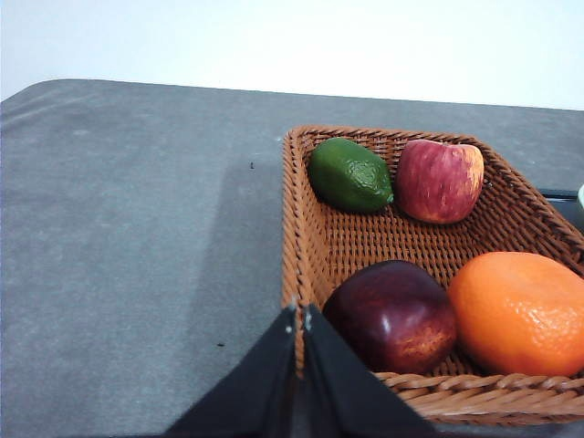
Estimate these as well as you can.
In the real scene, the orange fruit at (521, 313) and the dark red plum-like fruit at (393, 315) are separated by 66 mm, point to point.
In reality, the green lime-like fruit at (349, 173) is 59 mm wide.
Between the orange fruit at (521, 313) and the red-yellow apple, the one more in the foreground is the orange fruit.
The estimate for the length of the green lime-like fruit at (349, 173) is 83 mm.
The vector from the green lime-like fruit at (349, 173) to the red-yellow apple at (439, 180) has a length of 72 mm.
